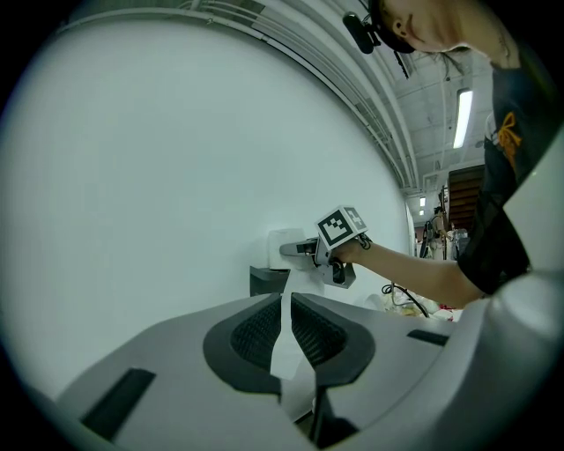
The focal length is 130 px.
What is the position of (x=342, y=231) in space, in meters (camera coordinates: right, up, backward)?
(0.107, -0.010, -0.232)

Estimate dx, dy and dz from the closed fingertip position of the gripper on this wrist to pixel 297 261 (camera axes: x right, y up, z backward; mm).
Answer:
(26, -35, -216)

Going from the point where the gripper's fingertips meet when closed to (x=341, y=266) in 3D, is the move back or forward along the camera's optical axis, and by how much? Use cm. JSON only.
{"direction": "forward", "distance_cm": 15.6}

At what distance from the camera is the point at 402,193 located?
2.898 metres

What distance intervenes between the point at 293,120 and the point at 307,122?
0.398 ft

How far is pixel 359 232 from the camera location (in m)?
0.221

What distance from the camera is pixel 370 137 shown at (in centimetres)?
145.5

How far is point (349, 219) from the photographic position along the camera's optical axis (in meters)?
0.226

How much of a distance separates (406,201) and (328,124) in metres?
4.315

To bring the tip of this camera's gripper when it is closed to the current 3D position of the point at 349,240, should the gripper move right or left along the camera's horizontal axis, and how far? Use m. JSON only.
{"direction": "right", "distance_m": 0.124}

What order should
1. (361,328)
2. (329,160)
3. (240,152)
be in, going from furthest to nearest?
1. (329,160)
2. (240,152)
3. (361,328)

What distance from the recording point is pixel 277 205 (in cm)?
42.4

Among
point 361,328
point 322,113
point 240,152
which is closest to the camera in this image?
point 361,328

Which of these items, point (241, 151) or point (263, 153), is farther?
point (263, 153)

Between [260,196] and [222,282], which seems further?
[260,196]

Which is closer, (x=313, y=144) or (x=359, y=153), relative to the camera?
(x=313, y=144)

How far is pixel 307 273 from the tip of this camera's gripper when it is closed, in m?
0.228

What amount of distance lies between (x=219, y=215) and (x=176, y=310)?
253 mm

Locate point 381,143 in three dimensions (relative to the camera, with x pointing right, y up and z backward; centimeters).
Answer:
(134.9, 115.3, -142.5)

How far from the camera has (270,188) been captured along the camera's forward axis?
41.6 cm

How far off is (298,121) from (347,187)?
1.518 feet

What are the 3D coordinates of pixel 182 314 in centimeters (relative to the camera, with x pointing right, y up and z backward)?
(-23.4, -20.5, -23.1)

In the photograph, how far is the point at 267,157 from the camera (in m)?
0.422

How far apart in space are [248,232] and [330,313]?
1.037 ft

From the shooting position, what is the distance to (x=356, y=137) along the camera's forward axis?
1060mm

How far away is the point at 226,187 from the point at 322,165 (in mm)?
494

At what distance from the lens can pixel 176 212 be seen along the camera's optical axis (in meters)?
0.255
